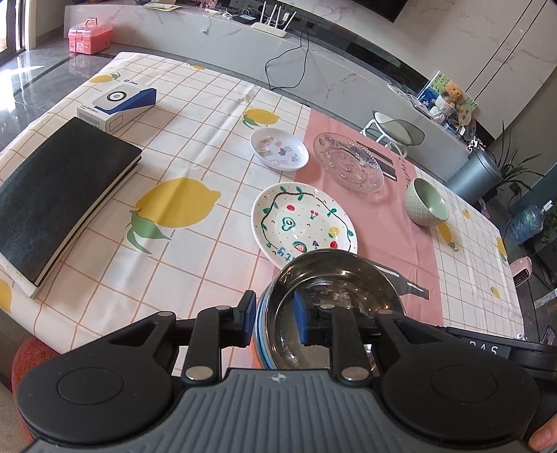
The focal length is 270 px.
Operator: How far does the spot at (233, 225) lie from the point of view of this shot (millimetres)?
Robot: Estimated at 313 mm.
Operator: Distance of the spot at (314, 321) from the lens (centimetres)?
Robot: About 10.0 cm.
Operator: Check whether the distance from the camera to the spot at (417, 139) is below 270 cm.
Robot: Yes
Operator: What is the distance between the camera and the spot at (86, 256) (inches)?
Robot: 8.8 in.
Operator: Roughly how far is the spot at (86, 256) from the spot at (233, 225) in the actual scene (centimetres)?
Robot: The distance is about 17.5 cm.
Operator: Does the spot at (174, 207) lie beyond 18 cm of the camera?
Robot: Yes
